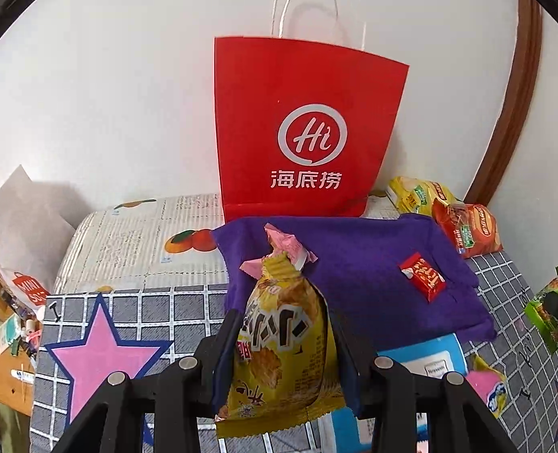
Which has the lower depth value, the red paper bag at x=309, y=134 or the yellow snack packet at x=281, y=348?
the yellow snack packet
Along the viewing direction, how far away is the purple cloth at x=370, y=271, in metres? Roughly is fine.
about 0.32 metres
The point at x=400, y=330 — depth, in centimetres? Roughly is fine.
about 26 centimetres
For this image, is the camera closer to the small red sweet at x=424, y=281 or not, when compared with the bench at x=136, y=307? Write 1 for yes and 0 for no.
0
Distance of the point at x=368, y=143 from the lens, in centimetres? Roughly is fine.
about 30 centimetres
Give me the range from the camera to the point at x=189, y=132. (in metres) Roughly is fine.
about 0.37 metres
